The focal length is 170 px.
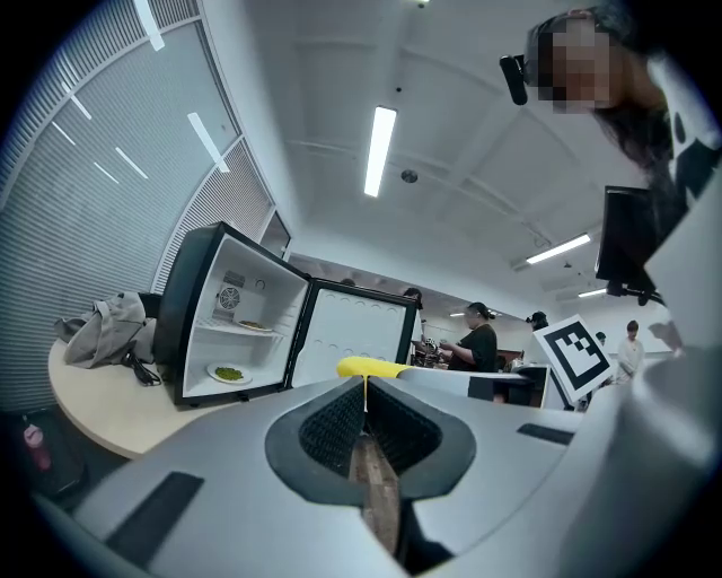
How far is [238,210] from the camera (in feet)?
5.008

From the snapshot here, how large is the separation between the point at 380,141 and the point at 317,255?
1961 mm

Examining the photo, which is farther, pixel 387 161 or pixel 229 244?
pixel 387 161

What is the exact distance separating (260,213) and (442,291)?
9.960 ft

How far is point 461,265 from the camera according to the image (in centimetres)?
287.7

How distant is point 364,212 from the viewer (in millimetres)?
2937

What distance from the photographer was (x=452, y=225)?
107.12 inches

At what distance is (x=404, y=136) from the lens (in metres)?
1.546

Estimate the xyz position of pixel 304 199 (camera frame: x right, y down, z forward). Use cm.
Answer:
(-100.2, -156.6, 265.6)

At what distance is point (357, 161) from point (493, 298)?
341.6 centimetres

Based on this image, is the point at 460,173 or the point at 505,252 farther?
the point at 505,252

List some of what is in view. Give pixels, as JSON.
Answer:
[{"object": "fridge", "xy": [231, 326]}]

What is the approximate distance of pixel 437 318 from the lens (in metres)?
3.810

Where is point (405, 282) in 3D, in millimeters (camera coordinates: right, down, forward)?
(727, -120, 2803)

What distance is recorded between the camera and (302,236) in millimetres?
2909

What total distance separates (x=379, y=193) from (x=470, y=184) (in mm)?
1371

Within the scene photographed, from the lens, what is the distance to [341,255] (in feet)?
9.342

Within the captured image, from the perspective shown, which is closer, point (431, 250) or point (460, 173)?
point (460, 173)
